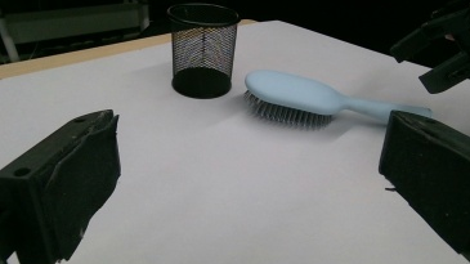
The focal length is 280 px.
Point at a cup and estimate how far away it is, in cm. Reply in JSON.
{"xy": [211, 30], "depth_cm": 31.2}
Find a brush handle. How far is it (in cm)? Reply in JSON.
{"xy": [375, 108], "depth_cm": 33.0}
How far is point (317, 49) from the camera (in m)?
0.57
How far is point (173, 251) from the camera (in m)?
0.19
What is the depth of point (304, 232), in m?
0.22
